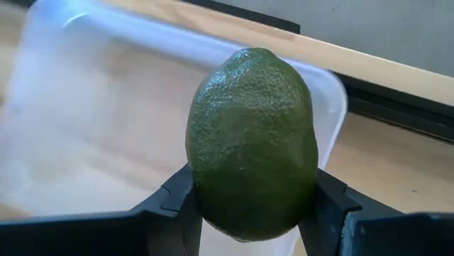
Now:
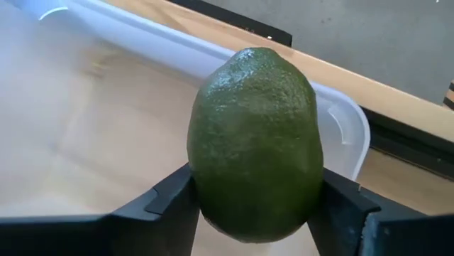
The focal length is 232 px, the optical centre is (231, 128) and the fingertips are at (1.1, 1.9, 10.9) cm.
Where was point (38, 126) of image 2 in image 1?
[69, 119]
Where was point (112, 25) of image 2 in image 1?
[130, 28]
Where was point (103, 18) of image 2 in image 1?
[120, 23]
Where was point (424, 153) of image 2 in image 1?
[425, 118]
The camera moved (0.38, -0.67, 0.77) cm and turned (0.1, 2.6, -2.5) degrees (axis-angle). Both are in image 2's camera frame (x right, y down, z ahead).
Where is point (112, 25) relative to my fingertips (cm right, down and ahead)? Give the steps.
Match in image 1: (130, 28)
Lens distortion: small
Corrected for the turn = (130, 28) rotated by (-0.1, -2.6, 2.5) degrees = (122, 22)
Shift in x = 122 - 112 = 10 px
Pixels from centre = 122 - 231 = -109 px
Depth = (focal length * move right - pixels from centre * move ahead) / shift = (232 * 0.38 - (-109) * 0.77) / 10 = (88.16 - (-83.93)) / 10 = 172.09 / 10 = 17.2 cm
Right of the camera ~ -9.0 cm
Down from the camera ~ -7.7 cm
From the fingertips = (right, down, depth) - fingertips = (-9.0, -7.7, 17.2) - (1.1, 1.9, 10.9) = (-10.1, -9.6, 6.3) cm
Between the fingers? no
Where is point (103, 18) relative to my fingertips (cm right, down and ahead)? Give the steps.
Match in image 1: (120, 23)
Lens distortion: small, but the point shifts too little to triangulate reliably
Depth by eye ~ 16.4 cm
Right of the camera ~ -9.2 cm
Down from the camera ~ -7.9 cm
From the fingertips = (right, down, depth) - fingertips = (-9.2, -7.9, 16.4) - (1.1, 1.9, 10.9) = (-10.3, -9.8, 5.5) cm
Between the fingers? no
